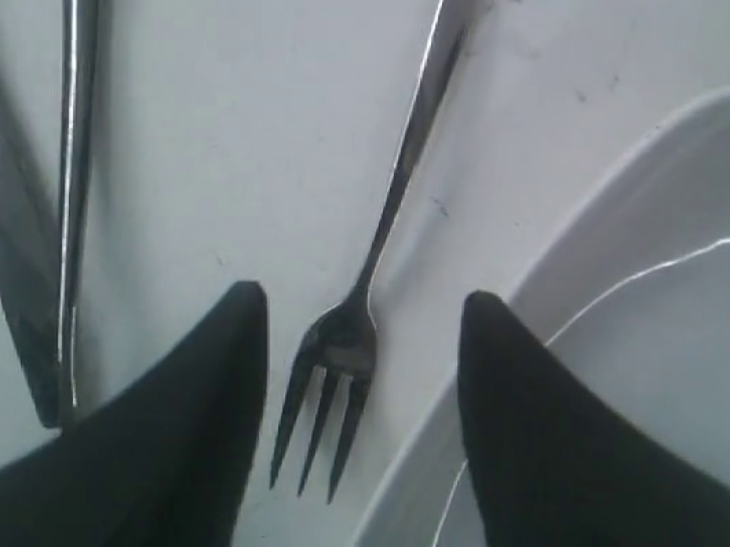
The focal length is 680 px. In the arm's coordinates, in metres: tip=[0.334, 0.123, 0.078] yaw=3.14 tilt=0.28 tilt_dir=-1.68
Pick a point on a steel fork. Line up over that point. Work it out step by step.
Steel fork: at (393, 218)
Going straight down, the gripper lands at: (356, 286)
Error right in the picture: about 0.010 m
Error up in the picture: about 0.019 m
Picture right, in the arm's axes = (cos(yaw), sin(yaw)) = (cos(3.14), sin(3.14)) = (-1.000, 0.002)
Picture up, in the arm's axes = (-sin(yaw), cos(yaw)) = (-0.002, -1.000)
Move = error right * picture right + error up * picture up = 0.010 * (-1.000, 0.002) + 0.019 * (-0.002, -1.000) = (-0.010, -0.019) m
Target = tip + move = (0.334, 0.123) + (-0.010, -0.019) = (0.324, 0.104) m
Length of the move = sqrt((-0.010)^2 + (-0.019)^2) = 0.021 m
Lined up before moving (within 0.02 m)? 0.021 >= 0.02, so no
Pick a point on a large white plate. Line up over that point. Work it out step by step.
Large white plate: at (675, 342)
Going straight down, the gripper lands at: (356, 286)
Error right in the picture: about 0.094 m
Error up in the picture: about -0.016 m
Picture right, in the arm's axes = (cos(yaw), sin(yaw)) = (cos(3.14), sin(3.14)) = (-1.000, 0.002)
Picture up, in the arm's axes = (-sin(yaw), cos(yaw)) = (-0.002, -1.000)
Move = error right * picture right + error up * picture up = 0.094 * (-1.000, 0.002) + (-0.016) * (-0.002, -1.000) = (-0.094, 0.016) m
Target = tip + move = (0.334, 0.123) + (-0.094, 0.016) = (0.240, 0.139) m
Length of the move = sqrt((-0.094)^2 + 0.016^2) = 0.095 m
Lined up before moving (within 0.02 m)? 0.095 >= 0.02, so no
